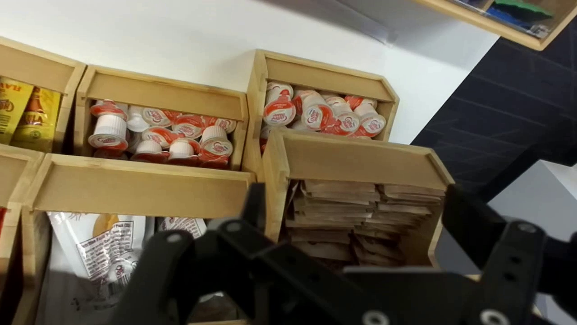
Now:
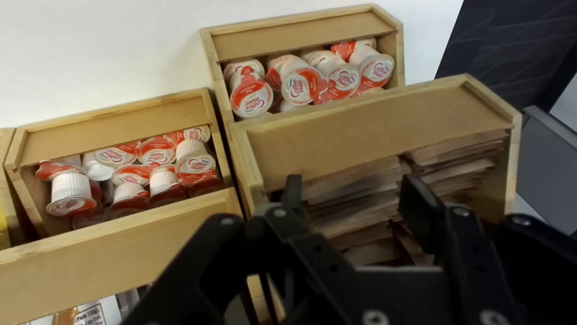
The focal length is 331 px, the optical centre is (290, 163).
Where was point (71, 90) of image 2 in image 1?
[146, 55]
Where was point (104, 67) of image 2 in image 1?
[180, 49]
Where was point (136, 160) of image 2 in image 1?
[169, 126]
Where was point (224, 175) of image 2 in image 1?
[234, 163]
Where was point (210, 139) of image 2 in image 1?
[232, 132]
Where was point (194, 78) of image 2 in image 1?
[235, 82]
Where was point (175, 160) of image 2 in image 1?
[199, 138]
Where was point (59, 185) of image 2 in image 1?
[105, 122]
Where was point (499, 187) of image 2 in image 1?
[429, 231]
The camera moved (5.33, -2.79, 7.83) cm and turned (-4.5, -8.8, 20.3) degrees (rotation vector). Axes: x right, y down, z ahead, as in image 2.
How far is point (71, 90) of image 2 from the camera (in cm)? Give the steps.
In image 1: (146, 55)
Lens distortion: small
Corrected for the turn = (146, 55) rotated by (4.5, 8.8, -20.3) degrees = (169, 80)
Disparity in x = 169 - 71 = 98 px
Pixels from centre = 169 - 290 = -121 px
Depth = (focal length * move right - pixels from centre * move ahead) / disparity = (331 * 5.33 - (-121) * 7.83) / 98 = (1764.23 - (-947.43)) / 98 = 2711.66 / 98 = 27.7 cm
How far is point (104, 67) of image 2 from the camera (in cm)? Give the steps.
In image 1: (180, 49)
Lens distortion: small
Corrected for the turn = (180, 49) rotated by (4.5, 8.8, -20.3) degrees = (195, 62)
Disparity in x = 195 - 104 = 91 px
Pixels from centre = 195 - 290 = -95 px
Depth = (focal length * move right - pixels from centre * move ahead) / disparity = (331 * 5.33 - (-95) * 7.83) / 91 = (1764.23 - (-743.85)) / 91 = 2508.08 / 91 = 27.6 cm
